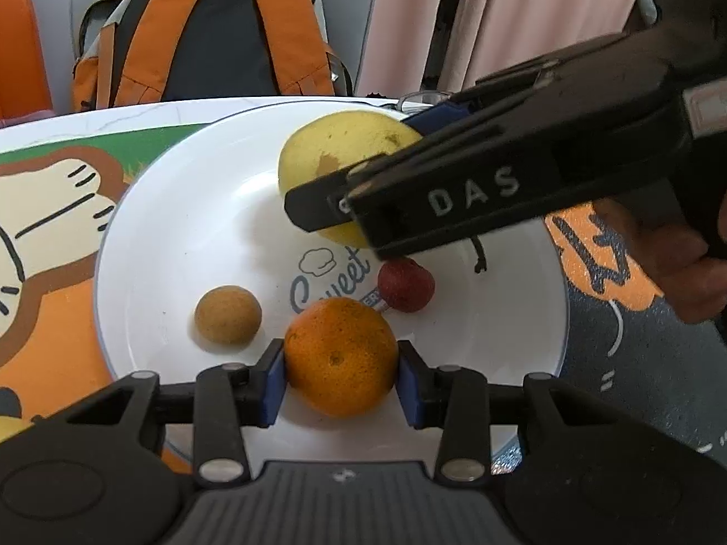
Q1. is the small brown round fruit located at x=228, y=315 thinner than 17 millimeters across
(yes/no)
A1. no

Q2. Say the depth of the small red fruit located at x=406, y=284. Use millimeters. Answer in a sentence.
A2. That's 177 millimeters.

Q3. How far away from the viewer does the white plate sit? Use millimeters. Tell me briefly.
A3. Looks like 185 millimeters.

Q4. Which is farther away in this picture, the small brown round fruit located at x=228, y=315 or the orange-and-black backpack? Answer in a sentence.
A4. The farther one is the orange-and-black backpack.

